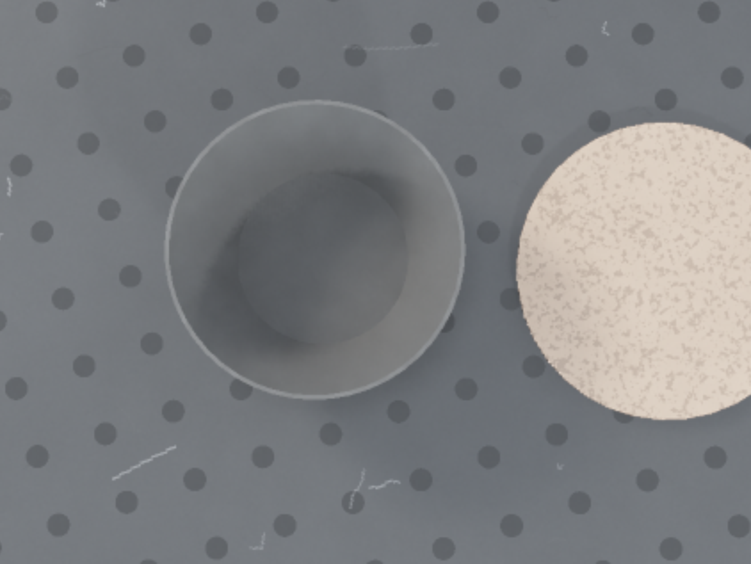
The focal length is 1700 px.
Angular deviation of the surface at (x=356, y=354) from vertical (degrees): 27 degrees
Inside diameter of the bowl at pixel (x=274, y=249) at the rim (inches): 3.7 inches
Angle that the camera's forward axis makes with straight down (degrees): 4 degrees
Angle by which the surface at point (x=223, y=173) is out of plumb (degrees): 23 degrees
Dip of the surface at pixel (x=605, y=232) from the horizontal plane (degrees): 0 degrees
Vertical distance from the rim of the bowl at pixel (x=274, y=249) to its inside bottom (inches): 1.6 inches
